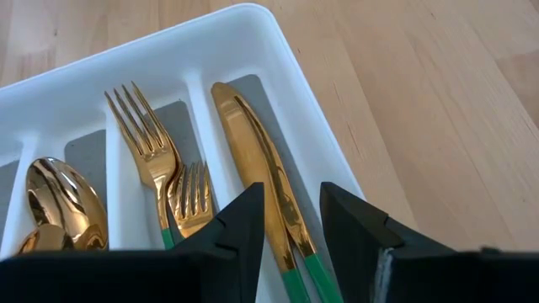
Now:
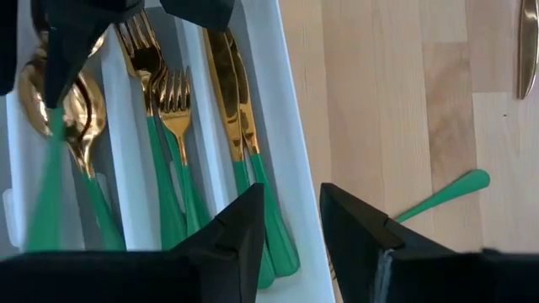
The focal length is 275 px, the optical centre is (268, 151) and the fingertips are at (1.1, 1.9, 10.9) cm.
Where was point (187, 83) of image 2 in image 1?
[206, 176]
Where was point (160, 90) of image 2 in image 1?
[176, 193]
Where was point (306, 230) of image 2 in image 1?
out of view
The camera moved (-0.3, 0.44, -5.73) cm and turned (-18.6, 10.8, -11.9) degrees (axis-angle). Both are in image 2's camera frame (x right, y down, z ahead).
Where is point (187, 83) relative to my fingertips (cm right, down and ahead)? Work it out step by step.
Same point in image 1: (206, 176)
Lens distortion: small
Without the rotation = (206, 176) rotated by (18.6, -10.8, 11.9) degrees = (151, 64)
Disparity in x = 151 - 187 = -36 px
Pixels from centre = 151 - 268 = -117 px
Depth = (focal length * move right - pixels from centre * move ahead) / disparity = (275 * (-0.3) - (-117) * (-5.73)) / (-36) = (-82.5 - 670.41) / (-36) = -752.91 / (-36) = 20.9 cm
Right of the camera = (x - centre x) * depth / focal length = (187 - 268) * 20.9 / 275 = -6.2 cm
Down from the camera = (y - centre y) * depth / focal length = (83 - 151) * 20.9 / 275 = -5.2 cm
Offset = (right, down, depth) - fingertips = (-6.2, -5.2, 20.9) - (1.1, 1.9, 10.9) = (-7.3, -7.1, 10.0) cm
Is that point where the fingertips would close? no
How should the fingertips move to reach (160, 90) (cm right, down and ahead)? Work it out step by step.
Same point in image 1: (176, 193)
Lens distortion: small
Without the rotation = (176, 193) rotated by (18.6, -10.8, 11.9) degrees = (114, 75)
Disparity in x = 114 - 160 = -46 px
Pixels from centre = 114 - 268 = -154 px
Depth = (focal length * move right - pixels from centre * move ahead) / disparity = (275 * (-0.3) - (-154) * (-5.73)) / (-46) = (-82.5 - 882.42) / (-46) = -964.92 / (-46) = 21.0 cm
Right of the camera = (x - centre x) * depth / focal length = (160 - 268) * 21.0 / 275 = -8.2 cm
Down from the camera = (y - centre y) * depth / focal length = (90 - 151) * 21.0 / 275 = -4.7 cm
Offset = (right, down, depth) - fingertips = (-8.2, -4.7, 21.0) - (1.1, 1.9, 10.9) = (-9.3, -6.6, 10.1) cm
Is that point where the fingertips would close? no
